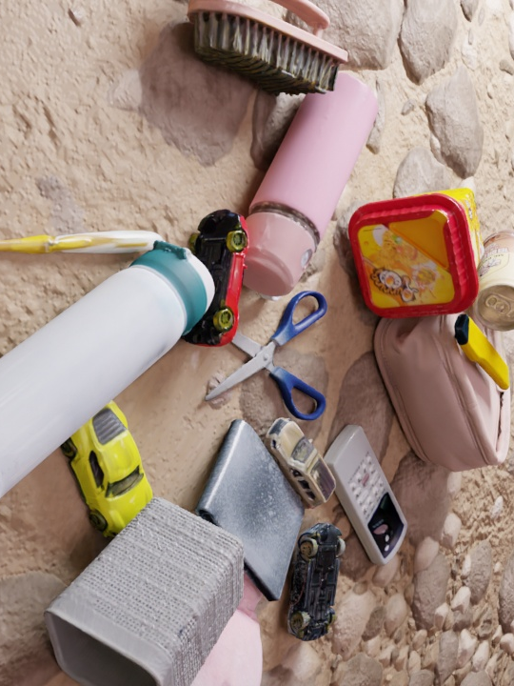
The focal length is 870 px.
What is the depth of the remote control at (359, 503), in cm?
85.8
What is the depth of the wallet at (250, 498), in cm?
70.9
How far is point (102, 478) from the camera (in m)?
0.594
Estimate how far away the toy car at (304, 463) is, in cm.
76.4
